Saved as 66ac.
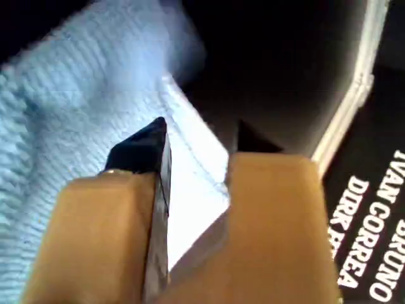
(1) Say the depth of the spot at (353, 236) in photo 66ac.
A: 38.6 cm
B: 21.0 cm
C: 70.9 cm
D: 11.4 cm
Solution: C
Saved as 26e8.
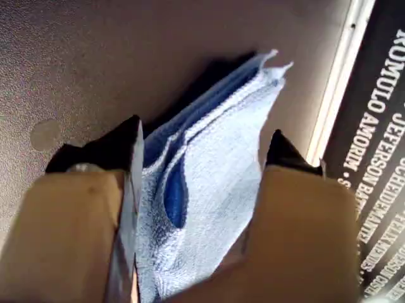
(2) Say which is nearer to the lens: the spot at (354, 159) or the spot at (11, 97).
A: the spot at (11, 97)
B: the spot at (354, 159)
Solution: A
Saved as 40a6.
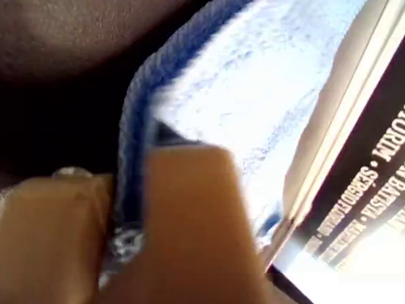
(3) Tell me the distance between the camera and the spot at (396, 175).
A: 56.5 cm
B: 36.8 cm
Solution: A
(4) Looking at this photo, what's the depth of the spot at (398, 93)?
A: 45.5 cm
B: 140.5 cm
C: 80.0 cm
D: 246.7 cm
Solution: A
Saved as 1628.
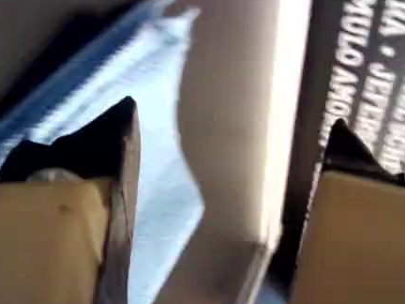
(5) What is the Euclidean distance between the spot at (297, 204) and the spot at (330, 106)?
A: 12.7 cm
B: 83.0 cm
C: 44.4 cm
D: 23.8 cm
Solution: D
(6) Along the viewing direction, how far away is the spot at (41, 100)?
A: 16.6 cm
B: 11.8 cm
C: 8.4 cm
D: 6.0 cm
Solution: A
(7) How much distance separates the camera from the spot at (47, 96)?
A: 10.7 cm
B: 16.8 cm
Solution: B
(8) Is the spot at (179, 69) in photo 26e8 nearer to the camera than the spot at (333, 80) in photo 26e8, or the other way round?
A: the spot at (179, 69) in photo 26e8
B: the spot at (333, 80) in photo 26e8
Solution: A
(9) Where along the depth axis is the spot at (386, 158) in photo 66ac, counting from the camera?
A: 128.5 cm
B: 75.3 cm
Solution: B
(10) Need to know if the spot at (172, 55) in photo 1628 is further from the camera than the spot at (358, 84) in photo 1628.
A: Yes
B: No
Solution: B
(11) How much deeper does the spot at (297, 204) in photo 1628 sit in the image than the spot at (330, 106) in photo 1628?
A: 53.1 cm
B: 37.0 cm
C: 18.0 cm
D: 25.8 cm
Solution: C
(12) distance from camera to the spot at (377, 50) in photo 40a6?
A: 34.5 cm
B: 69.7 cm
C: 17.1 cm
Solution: A
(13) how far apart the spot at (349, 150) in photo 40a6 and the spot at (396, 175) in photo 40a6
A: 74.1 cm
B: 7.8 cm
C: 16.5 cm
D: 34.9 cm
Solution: B
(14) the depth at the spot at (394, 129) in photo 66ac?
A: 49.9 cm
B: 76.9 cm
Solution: B
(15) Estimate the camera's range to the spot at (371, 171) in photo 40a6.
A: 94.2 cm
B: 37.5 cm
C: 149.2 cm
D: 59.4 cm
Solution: D
